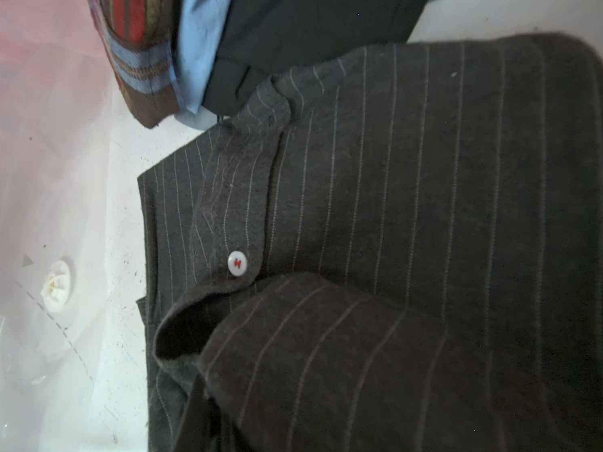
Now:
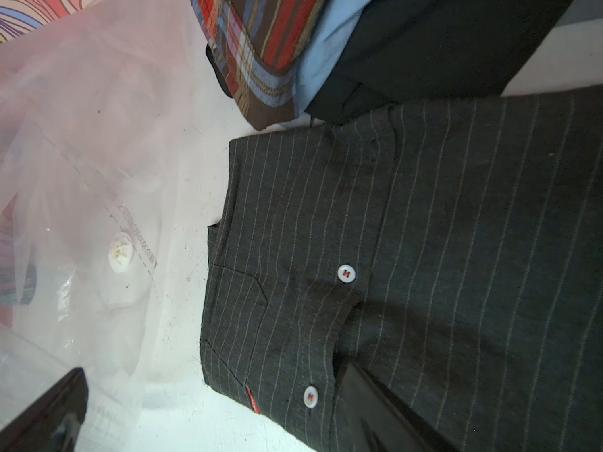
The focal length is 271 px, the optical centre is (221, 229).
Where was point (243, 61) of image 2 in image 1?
[108, 42]
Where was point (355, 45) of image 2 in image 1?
[235, 20]
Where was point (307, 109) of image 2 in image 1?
[204, 104]
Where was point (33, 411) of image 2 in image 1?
on the gripper
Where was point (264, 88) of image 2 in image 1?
[127, 70]
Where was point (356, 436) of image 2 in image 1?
on the gripper
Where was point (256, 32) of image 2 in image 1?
out of view
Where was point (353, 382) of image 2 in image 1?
on the gripper
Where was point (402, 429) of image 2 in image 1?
on the gripper
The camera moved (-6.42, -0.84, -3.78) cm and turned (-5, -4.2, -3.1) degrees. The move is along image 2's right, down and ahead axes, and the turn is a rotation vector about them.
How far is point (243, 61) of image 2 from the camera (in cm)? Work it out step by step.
Same point in image 1: (108, 42)
Lens distortion: small, but non-square pixels can throw off triangulation
Estimated depth ≈ 19.1 cm
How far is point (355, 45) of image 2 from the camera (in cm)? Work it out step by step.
Same point in image 1: (235, 20)
Lens distortion: small, but non-square pixels can throw off triangulation
Estimated depth ≈ 18.0 cm
